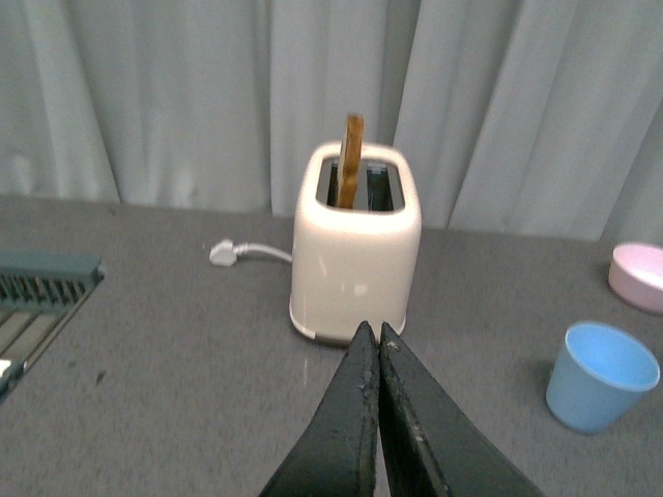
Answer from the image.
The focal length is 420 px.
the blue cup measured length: 4.1 inches.
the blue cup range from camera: 14.4 inches.
